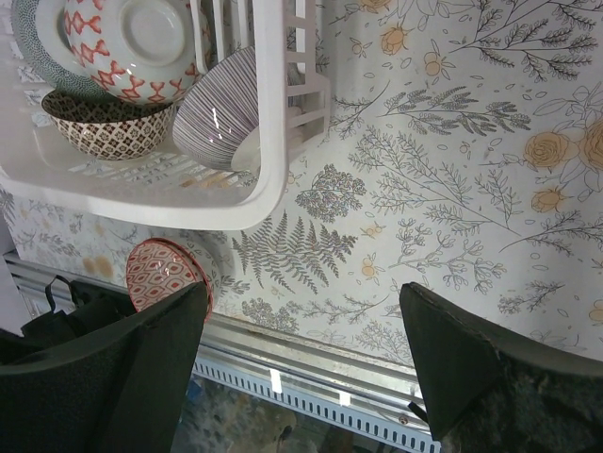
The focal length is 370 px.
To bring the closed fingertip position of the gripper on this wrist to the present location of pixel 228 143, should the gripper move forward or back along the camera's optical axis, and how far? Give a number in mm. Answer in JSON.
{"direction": "forward", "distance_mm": 111}

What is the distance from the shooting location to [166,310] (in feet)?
0.349

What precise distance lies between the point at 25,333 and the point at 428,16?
0.595m

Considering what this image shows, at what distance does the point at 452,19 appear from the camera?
27.0 centimetres

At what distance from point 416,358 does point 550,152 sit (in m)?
0.232

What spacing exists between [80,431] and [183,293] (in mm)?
60

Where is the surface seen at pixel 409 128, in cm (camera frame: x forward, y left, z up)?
(31.2, -8.9, 8.7)

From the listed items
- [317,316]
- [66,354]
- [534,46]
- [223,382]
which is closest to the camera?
[66,354]

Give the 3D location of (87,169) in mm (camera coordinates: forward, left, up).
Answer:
(358, 213, 61)

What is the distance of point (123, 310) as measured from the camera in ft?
1.933

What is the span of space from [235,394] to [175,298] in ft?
1.655

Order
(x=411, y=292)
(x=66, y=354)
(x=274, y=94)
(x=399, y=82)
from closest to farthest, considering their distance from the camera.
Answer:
1. (x=66, y=354)
2. (x=411, y=292)
3. (x=274, y=94)
4. (x=399, y=82)

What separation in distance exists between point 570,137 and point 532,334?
0.175 m

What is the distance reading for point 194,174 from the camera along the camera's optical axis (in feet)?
1.349

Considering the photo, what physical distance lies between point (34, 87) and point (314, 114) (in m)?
0.276

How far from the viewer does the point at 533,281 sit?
0.314 m

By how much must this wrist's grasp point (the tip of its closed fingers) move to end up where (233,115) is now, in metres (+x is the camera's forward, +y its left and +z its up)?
(0.098, 0.047, 0.096)

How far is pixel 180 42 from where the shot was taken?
0.291 metres

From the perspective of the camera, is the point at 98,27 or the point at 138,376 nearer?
the point at 138,376

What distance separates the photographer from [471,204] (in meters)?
0.313

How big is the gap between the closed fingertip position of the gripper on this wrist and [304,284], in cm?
27.8

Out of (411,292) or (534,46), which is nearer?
(411,292)

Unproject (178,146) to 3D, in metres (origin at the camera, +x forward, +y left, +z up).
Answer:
(0.277, 0.095, 0.064)

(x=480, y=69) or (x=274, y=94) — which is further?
(x=480, y=69)

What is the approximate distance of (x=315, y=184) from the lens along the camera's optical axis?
371 millimetres

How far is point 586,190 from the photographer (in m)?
0.274

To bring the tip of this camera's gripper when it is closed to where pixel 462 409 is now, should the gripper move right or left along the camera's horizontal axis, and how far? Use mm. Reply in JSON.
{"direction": "right", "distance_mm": 40}
